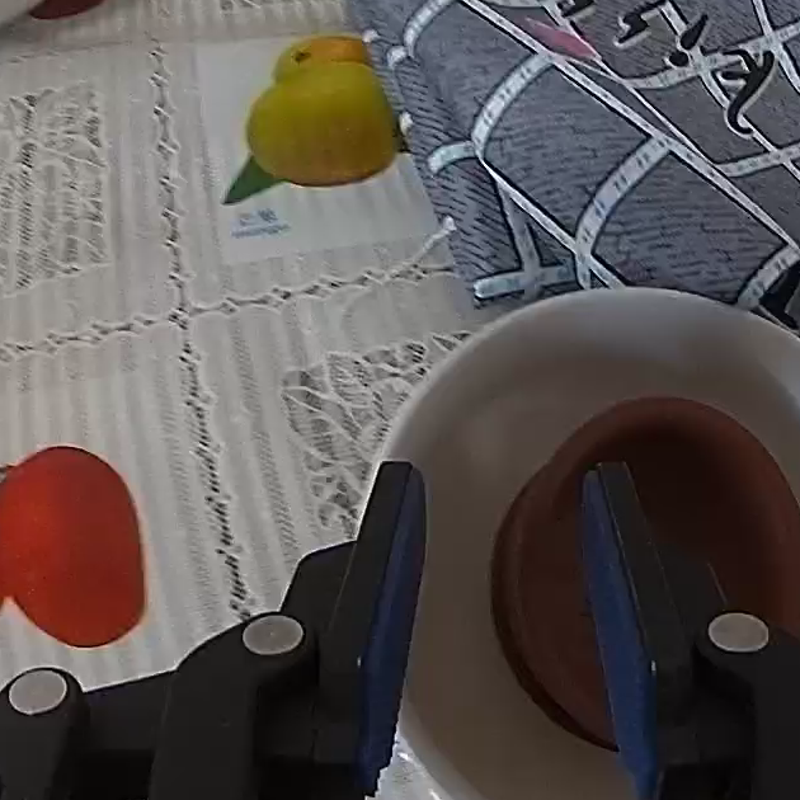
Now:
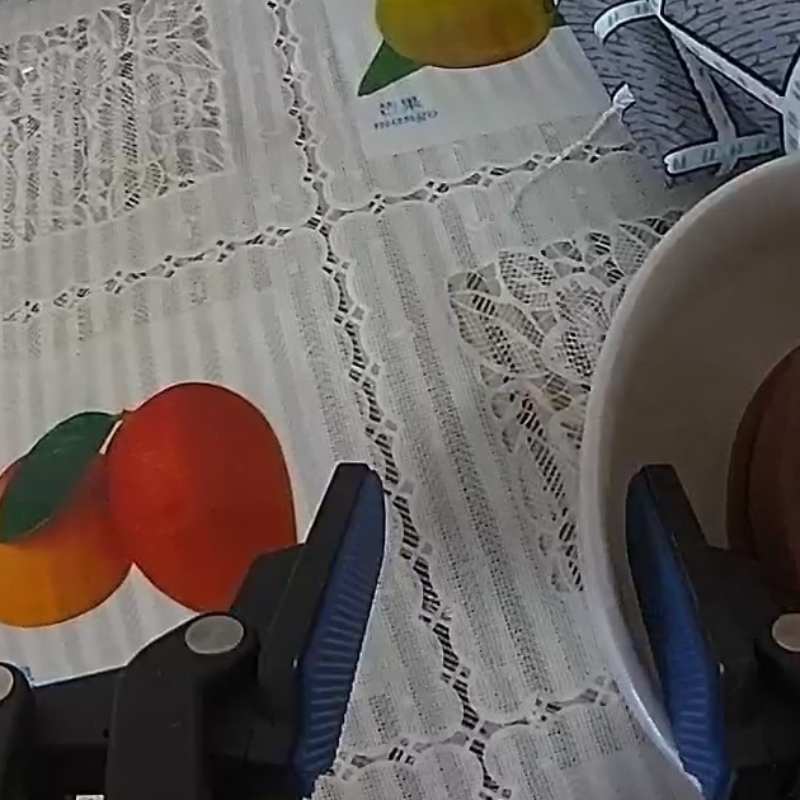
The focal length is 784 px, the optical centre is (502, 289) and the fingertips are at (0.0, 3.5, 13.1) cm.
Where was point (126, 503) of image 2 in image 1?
[4, 545]
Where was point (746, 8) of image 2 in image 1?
[550, 159]
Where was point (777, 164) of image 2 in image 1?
[549, 302]
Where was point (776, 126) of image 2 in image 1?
[571, 262]
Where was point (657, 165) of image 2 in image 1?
[469, 288]
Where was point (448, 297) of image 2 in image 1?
[282, 391]
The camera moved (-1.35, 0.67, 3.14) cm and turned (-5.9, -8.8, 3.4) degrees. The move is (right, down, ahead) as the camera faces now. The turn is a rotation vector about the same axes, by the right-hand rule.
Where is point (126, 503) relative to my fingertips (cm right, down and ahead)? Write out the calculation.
Same point in image 1: (4, 545)
Lens distortion: too large to triangulate
Depth ≈ 15.4 cm
Right of the camera ≈ -8.3 cm
Down from the camera ≈ 4.7 cm
Offset = (right, down, depth) − fingertips = (-8.3, 4.7, 15.4) − (0.0, 3.5, 13.1) = (-8.3, 1.2, 2.3) cm
Between the fingers? no
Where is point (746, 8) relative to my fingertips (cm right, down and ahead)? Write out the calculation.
Same point in image 1: (550, 159)
Lens distortion: too large to triangulate
Depth ≈ 15.2 cm
Right of the camera ≈ 5.1 cm
Down from the camera ≈ -5.9 cm
Offset = (right, down, depth) − fingertips = (5.1, -5.9, 15.2) − (0.0, 3.5, 13.1) = (5.1, -9.4, 2.1) cm
Between the fingers? no
